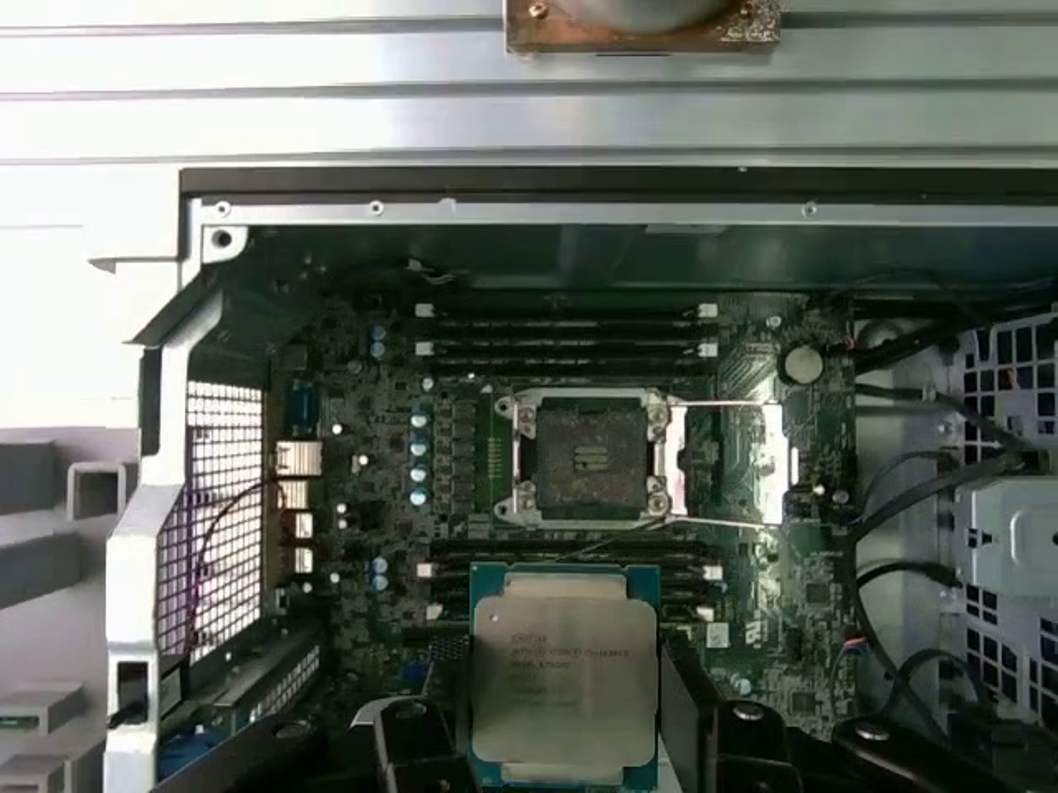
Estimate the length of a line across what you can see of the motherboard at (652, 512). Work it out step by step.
Real span ≈ 28.6 cm
Edges: (303, 507), (845, 515)
Span in the image = √((845 − 303)² + (515 − 507)²) = 542 px
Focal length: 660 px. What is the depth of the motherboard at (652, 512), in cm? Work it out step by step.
Depth = focal length × real span ÷ span in the image = 660 × 28.6 ÷ 542 = 34.8 cm
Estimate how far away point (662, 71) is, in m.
0.383
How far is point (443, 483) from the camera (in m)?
0.354
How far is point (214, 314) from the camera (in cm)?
22.4
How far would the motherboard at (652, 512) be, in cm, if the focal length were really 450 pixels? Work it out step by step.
Depth = focal length × real span ÷ span in the image = 450 × 28.6 ÷ 542 = 23.7 cm
